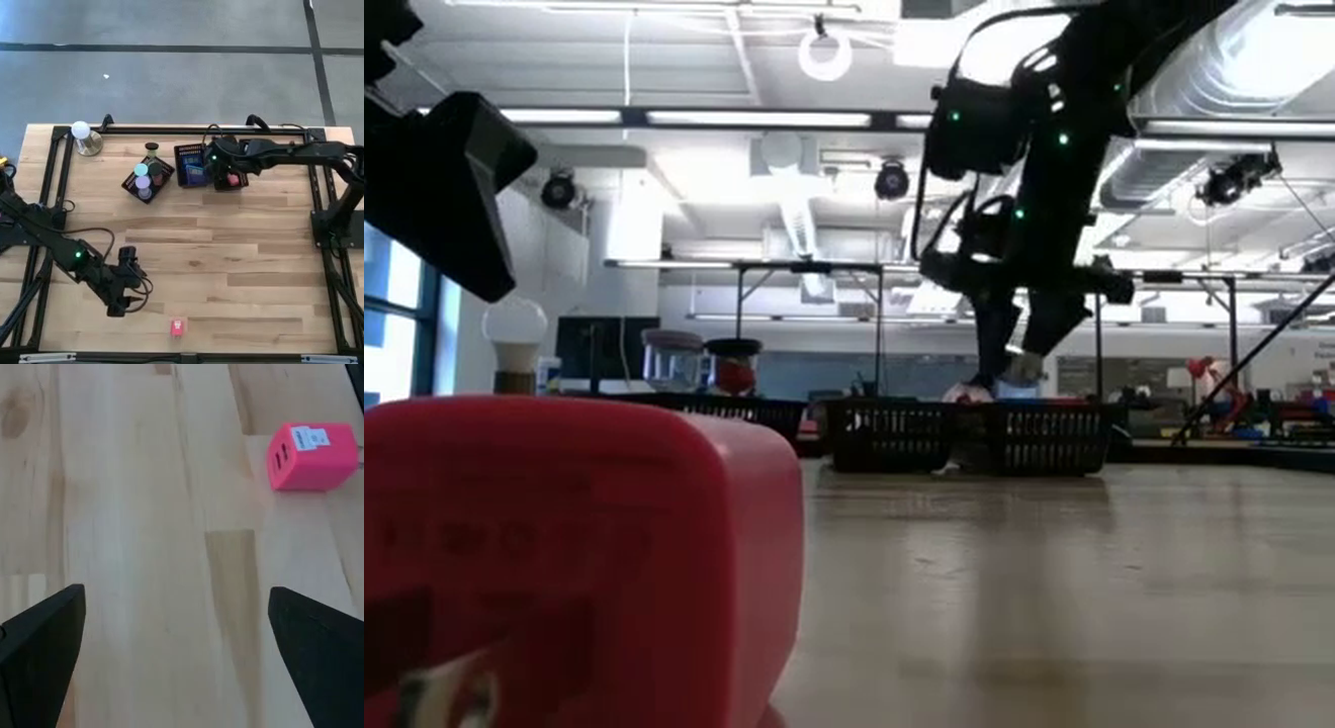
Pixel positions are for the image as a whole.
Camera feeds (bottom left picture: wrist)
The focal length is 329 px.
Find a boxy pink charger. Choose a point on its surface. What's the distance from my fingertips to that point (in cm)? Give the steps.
Where the fingertips would meet: pixel (178, 606), depth ≈ 11.0 cm
Boxy pink charger: pixel (312, 455), depth ≈ 18.6 cm
Forward = object depth - fingertip depth = 18.6 - 11.0 = 7.6 cm
Right of the fingertips ≈ 8.3 cm
Down from the fingertips ≈ -7.3 cm
Distance = sqrt(forward^2 + right^2 + down^2) = sqrt(7.6^2 + 8.3^2 + (-7.3)^2) = 13.4 cm
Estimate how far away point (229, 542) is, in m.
0.200
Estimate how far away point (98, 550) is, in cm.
19.3
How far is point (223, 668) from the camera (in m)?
0.175
